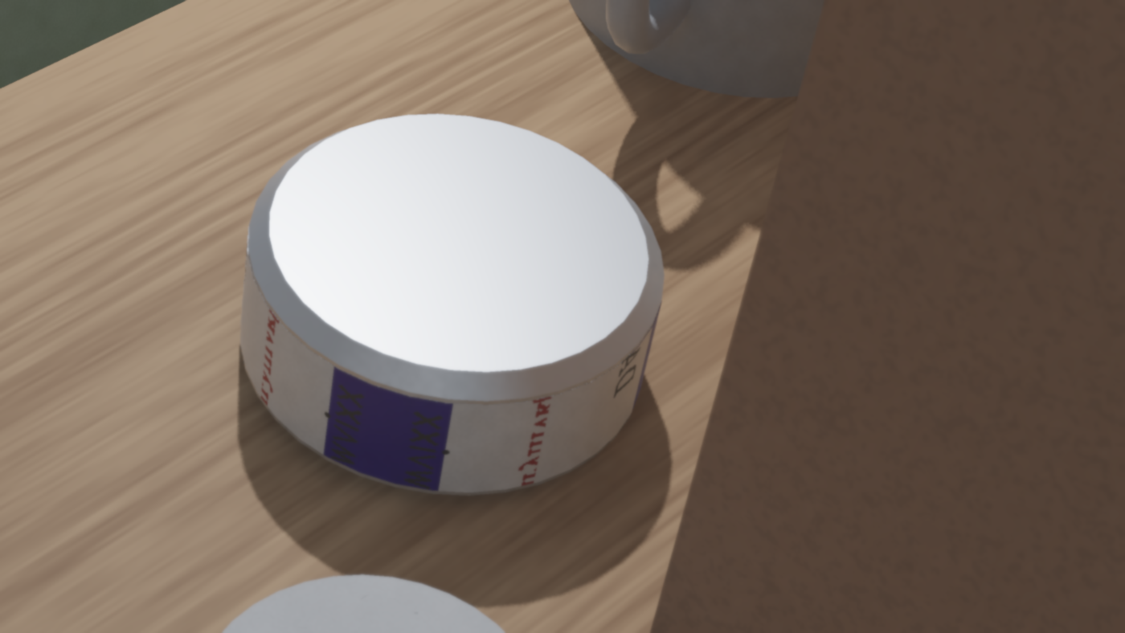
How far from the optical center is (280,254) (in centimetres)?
48.0

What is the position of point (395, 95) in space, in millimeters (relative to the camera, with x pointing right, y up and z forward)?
(-40, 52, 578)

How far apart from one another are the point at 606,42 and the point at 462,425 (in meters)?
0.16

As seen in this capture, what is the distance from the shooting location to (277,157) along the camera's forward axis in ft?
1.82

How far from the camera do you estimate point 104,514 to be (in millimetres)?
471

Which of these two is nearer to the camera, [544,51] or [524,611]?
[524,611]

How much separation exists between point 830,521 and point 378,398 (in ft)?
0.34

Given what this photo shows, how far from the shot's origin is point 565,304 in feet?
1.58

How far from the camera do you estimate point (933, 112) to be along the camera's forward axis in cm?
34.6

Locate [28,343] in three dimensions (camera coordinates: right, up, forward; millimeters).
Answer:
(-110, -6, 501)

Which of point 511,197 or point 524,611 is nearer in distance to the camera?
point 524,611

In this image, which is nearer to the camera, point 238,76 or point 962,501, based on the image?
point 962,501

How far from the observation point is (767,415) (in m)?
0.40

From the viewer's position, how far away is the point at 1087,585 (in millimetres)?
371

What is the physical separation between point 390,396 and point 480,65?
0.482 feet

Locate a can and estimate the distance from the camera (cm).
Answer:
[448,304], 47.7 cm

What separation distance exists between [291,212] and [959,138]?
7.17 inches

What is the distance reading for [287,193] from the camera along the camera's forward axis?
1.619 ft
